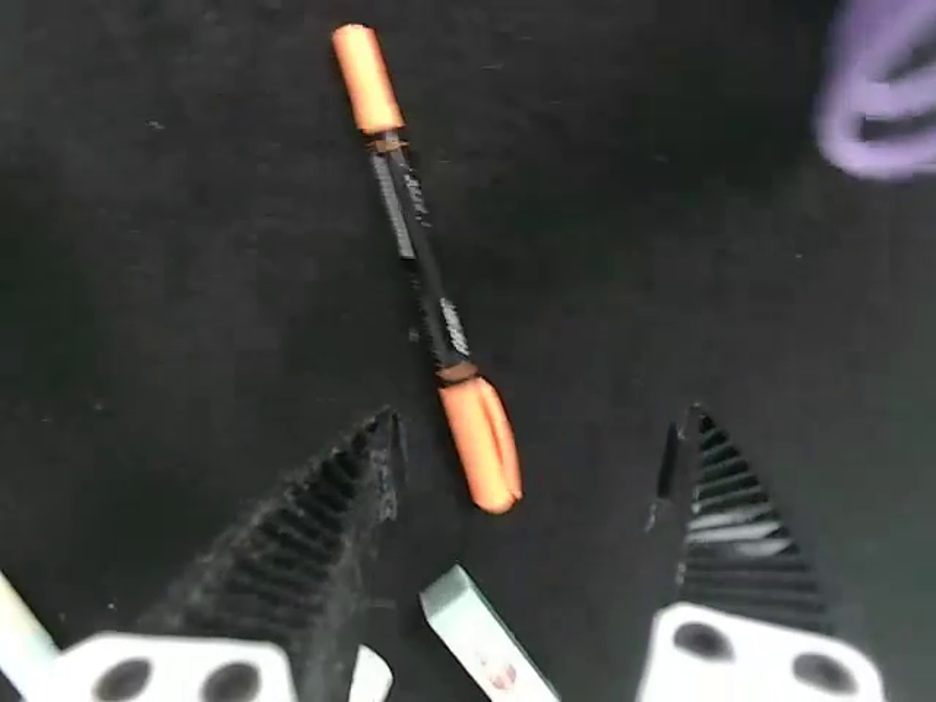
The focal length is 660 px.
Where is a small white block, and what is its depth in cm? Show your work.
Position in the image: (481, 644)
Edges: (463, 666), (510, 631)
Apparent size = √((510 - 463)² + (666 - 631)²) = 59 px
True size ≈ 1.8 cm
Distance = focal length · true size / apparent size = 660 · 1.8 / 59 = 20.1 cm
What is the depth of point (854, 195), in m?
0.252
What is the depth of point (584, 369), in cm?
22.4
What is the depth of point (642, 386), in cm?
23.3
